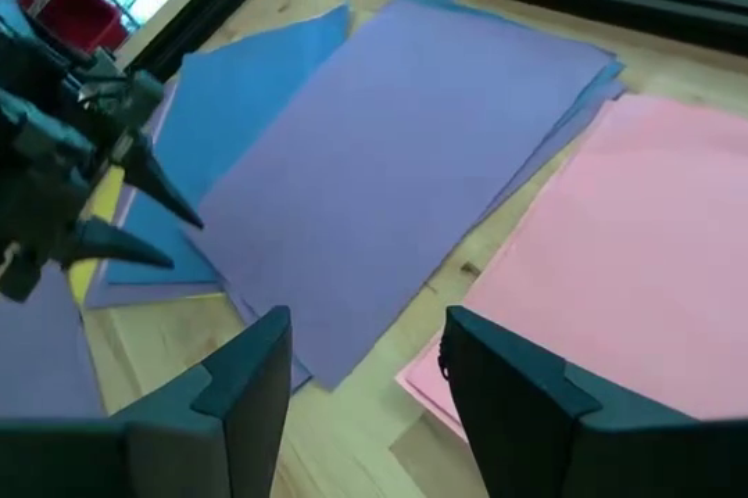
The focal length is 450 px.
How far does the pink sheet located at [627, 278] sit to either side of the jaws in centimeters? No need to be exact. Spell it out.
Answer: Right fifteen centimetres.
How much more forward travel do the fingers need to be level with the purple sheet located at [380, 165] in centimeters? No need to be exact. Spell it out.
Answer: Twenty-seven centimetres.
What lateral offset do the fingertips have to make up to be aligned with the purple sheet located at [380, 165] in centimeters? No need to be exact. Spell it out.
Answer: Right three centimetres.
The pink sheet located at [627, 278]: how far in front of the fingers, along the direction the hand points in centimeters? No need to be exact. Spell it out.
Answer: Thirteen centimetres.
